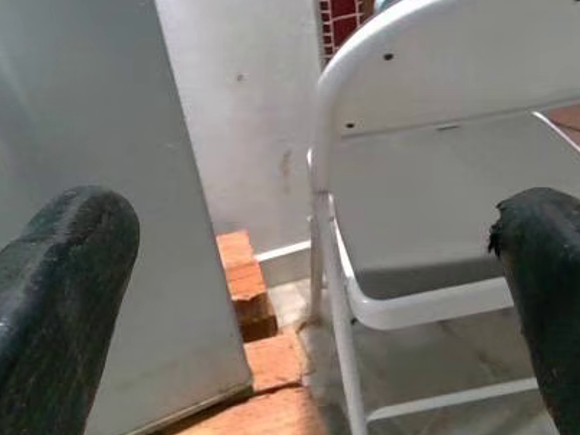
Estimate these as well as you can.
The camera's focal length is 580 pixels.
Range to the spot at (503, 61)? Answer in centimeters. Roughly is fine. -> 48 centimeters
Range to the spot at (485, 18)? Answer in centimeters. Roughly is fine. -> 43 centimeters
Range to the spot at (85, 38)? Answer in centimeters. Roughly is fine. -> 48 centimeters
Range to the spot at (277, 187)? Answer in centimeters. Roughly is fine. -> 111 centimeters
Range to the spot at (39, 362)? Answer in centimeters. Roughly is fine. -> 6 centimeters
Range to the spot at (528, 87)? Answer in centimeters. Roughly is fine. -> 51 centimeters
